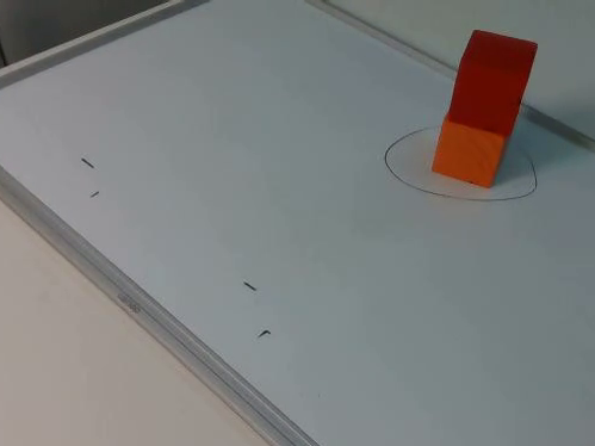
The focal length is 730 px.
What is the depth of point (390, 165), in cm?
59.8
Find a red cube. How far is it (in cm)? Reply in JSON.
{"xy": [495, 81], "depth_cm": 52.3}
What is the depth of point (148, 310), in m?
0.487
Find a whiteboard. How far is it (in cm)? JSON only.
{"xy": [322, 239], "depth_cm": 53.8}
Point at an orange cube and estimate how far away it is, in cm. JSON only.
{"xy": [471, 150], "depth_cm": 56.5}
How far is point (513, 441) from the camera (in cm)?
43.6
